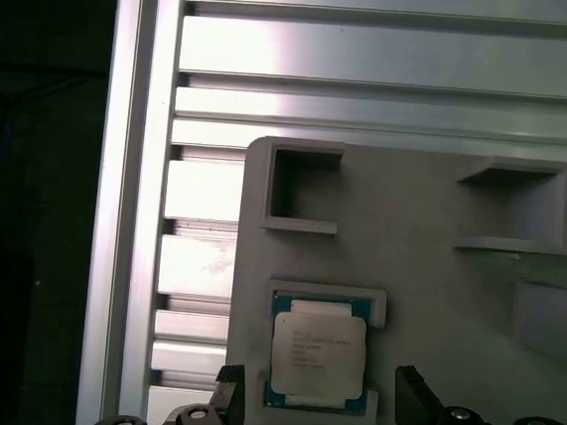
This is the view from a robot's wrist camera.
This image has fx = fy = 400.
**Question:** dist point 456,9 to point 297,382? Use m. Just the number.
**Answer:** 0.208

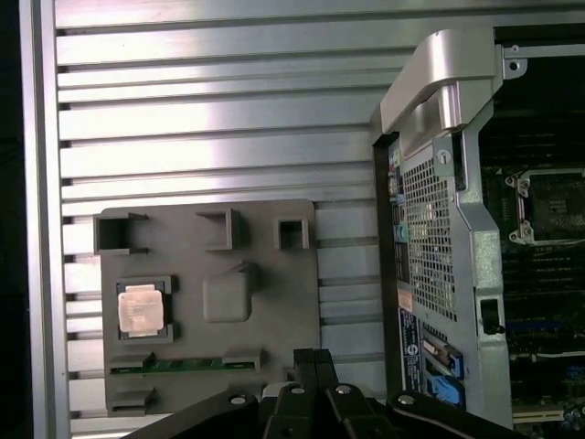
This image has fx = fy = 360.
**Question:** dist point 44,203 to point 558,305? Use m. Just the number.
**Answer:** 0.531

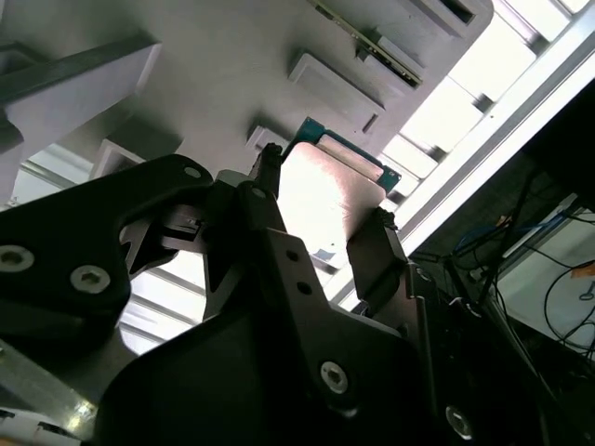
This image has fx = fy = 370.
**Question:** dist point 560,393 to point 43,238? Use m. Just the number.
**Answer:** 2.022

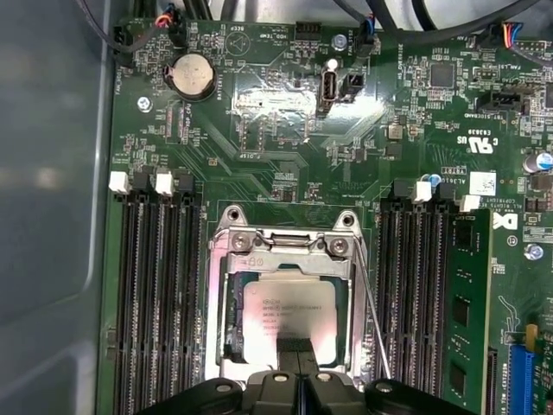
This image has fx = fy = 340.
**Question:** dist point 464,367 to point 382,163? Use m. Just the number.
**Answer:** 0.098

